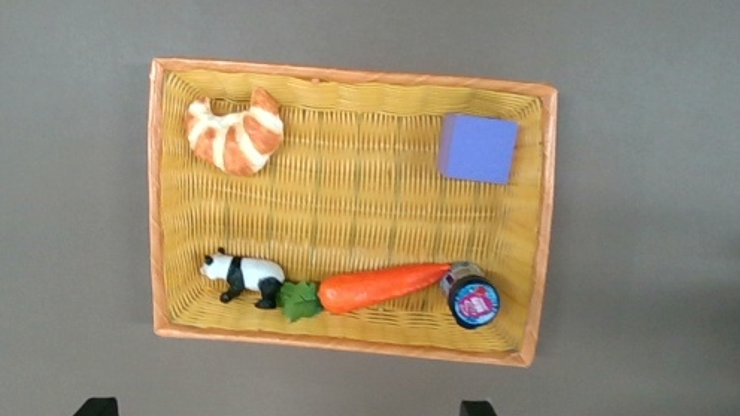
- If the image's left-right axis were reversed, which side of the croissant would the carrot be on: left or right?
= left
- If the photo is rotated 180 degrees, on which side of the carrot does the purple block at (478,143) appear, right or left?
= left
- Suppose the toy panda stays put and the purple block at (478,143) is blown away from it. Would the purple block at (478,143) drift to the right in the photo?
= yes
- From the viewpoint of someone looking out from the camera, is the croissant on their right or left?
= left
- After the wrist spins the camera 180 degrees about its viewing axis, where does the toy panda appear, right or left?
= right
